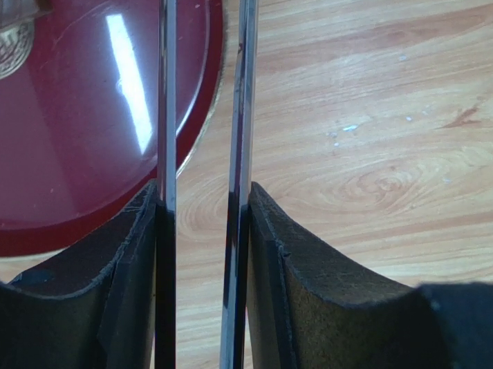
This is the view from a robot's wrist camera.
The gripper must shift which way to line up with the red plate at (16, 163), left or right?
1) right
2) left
2)
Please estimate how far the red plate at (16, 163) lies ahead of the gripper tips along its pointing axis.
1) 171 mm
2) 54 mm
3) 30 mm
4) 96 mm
4)
